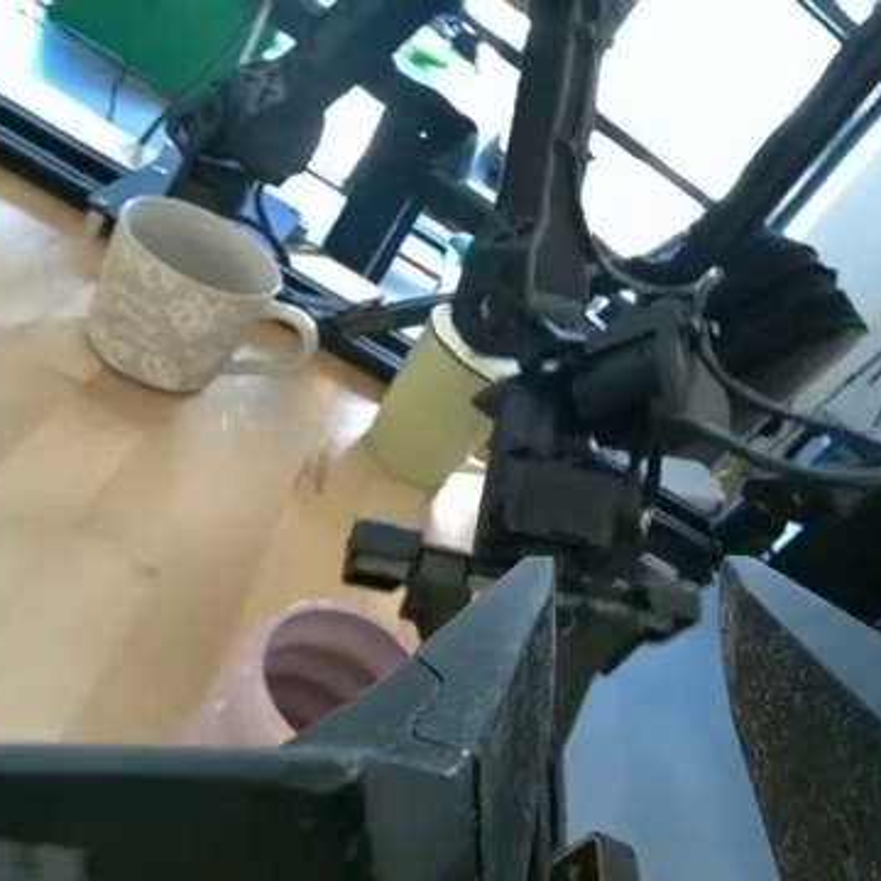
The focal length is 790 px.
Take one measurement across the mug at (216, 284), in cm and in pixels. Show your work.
Actual size ≈ 12.6 cm
Endpoints: (182, 391), (235, 226)
Apparent size = sqrt((235 - 182)^2 + (391 - 226)^2) = 173 px
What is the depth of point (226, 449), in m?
0.539
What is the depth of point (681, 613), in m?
0.414
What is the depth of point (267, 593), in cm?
47.0
